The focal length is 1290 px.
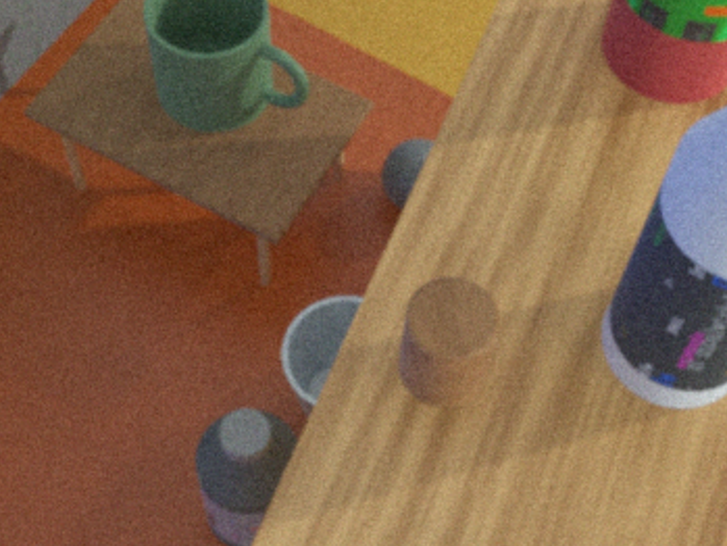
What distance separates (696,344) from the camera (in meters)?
0.429

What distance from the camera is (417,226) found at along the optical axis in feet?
1.669

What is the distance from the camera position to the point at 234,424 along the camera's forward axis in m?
0.770

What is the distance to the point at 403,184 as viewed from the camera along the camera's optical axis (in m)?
0.967

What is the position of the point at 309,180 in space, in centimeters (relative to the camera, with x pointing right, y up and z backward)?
(-3.8, 6.4, -90.3)

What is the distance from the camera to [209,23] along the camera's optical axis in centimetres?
93.9

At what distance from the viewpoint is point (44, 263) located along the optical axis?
38.40 inches

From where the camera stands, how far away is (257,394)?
0.928 meters

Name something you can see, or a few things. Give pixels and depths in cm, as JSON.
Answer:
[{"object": "bottle", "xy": [242, 472], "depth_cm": 77.8}, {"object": "cylinder", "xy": [448, 340], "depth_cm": 43.7}]

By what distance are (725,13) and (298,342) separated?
456 millimetres

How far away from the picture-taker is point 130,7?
972mm

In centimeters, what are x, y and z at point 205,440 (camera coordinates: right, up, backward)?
(-9.8, -10.4, -80.2)
